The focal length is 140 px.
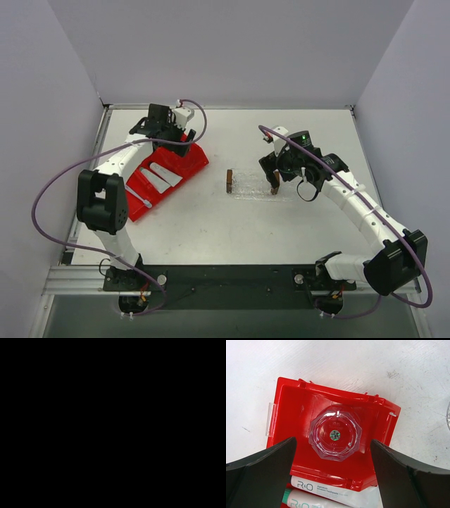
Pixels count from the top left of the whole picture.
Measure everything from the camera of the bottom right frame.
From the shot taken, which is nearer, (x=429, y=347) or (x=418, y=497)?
(x=418, y=497)

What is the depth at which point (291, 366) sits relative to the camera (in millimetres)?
249

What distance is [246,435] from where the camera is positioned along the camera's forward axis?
27.6cm

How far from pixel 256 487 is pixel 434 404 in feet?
0.920

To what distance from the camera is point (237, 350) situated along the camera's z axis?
25.2 centimetres

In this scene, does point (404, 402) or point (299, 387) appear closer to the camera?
point (299, 387)

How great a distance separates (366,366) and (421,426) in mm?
146

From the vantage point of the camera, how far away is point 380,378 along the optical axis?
0.790 feet

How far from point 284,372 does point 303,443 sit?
13.6 centimetres

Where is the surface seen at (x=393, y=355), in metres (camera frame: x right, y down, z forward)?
(0.096, -0.120, 0.234)

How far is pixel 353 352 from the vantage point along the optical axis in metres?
0.238

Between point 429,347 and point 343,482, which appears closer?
point 343,482

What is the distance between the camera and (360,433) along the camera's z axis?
0.547 ft

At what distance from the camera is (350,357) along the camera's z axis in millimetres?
240

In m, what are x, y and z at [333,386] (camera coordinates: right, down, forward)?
(-0.007, -0.070, 0.249)

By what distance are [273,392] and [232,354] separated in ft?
0.339

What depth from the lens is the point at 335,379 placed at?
0.247m
